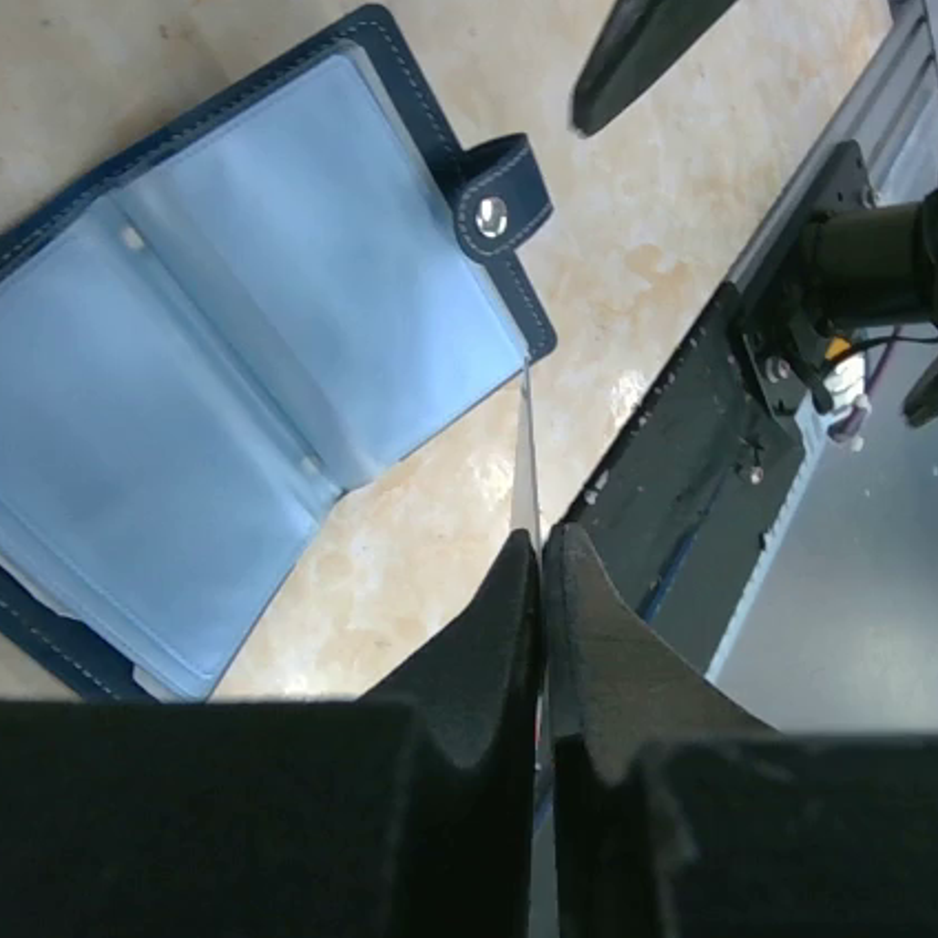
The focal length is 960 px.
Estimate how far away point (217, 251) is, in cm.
21.8
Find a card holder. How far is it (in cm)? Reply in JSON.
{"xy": [248, 313], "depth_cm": 22.6}
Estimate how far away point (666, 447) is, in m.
0.407
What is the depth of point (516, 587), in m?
0.115
